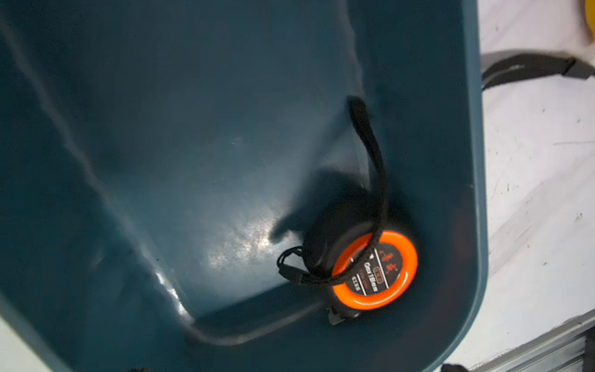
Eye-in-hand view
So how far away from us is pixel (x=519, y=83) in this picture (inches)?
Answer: It's about 7.3 inches away.
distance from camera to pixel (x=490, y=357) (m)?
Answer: Its depth is about 0.270 meters.
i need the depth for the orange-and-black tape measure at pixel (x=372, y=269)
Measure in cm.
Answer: That's 15.2 centimeters.
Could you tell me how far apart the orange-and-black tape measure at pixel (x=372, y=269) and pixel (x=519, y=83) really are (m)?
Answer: ~0.135 meters
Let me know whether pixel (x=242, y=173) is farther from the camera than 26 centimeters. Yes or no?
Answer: No
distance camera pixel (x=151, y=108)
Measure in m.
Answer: It's roughly 0.133 meters from the lens.
